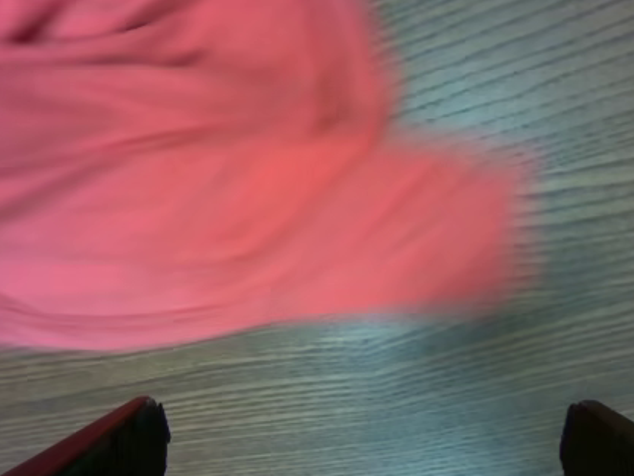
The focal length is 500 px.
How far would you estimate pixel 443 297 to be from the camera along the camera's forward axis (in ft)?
0.914

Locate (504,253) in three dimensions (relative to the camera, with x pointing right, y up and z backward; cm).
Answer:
(10.6, -0.9, -27.0)

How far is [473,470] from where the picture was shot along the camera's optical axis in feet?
0.892

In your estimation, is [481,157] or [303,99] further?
[303,99]

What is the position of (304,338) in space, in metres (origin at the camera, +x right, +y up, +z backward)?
(-0.007, -0.061, -0.302)

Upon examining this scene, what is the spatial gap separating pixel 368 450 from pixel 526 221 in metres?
0.163

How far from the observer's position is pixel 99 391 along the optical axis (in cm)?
34.0

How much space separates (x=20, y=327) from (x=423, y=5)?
1.117 ft

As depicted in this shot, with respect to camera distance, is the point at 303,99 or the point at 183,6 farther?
the point at 183,6

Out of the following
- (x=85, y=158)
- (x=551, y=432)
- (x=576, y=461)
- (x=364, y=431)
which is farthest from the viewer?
(x=85, y=158)

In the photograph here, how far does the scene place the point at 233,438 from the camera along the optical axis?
1.028ft

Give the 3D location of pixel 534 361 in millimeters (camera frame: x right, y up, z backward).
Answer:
(122, -69, -264)

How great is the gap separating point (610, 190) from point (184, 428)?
293 millimetres

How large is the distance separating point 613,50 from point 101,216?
0.329 metres

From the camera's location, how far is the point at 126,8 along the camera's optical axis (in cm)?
33.7

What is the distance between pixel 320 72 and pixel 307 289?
5.21 inches

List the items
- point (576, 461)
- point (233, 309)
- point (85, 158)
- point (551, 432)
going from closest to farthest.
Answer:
point (576, 461) < point (551, 432) < point (233, 309) < point (85, 158)

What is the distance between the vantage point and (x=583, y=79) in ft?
0.852

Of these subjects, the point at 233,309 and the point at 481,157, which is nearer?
the point at 481,157

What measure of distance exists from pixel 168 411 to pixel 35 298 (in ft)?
0.403

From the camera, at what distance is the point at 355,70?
0.296 meters

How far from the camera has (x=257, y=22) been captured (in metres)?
0.314

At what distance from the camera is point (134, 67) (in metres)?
0.336
